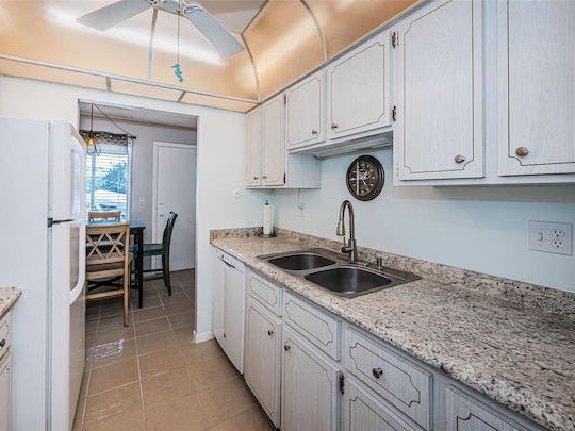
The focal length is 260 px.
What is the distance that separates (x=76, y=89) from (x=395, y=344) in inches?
105

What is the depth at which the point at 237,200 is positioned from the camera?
262cm

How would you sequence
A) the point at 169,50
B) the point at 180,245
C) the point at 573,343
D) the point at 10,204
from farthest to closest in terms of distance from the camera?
the point at 180,245
the point at 169,50
the point at 10,204
the point at 573,343

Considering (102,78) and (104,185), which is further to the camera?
(104,185)

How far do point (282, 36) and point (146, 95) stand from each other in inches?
47.9

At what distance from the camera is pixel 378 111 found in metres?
1.31

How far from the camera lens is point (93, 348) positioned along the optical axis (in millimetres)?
2209

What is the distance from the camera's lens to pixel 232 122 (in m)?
2.58

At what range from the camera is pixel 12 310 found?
1.14 meters

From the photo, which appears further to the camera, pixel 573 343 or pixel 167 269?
pixel 167 269

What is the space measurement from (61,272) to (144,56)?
1.66 meters

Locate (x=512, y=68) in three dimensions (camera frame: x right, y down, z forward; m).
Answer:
(0.73, -0.48, 0.89)

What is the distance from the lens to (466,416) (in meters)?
0.70

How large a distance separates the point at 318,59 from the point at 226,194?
1413mm

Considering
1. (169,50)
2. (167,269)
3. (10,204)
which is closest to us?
(10,204)

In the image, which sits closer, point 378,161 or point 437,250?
point 437,250

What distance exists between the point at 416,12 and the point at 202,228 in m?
2.13

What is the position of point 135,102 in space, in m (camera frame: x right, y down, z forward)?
(-1.30, -0.96, 2.16)

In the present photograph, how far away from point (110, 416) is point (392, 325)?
1.80 m

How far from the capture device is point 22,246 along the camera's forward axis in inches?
44.9

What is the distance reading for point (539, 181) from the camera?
0.85 metres

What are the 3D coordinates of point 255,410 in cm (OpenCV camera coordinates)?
(-21, 125, 166)

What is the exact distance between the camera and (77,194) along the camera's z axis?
152 centimetres
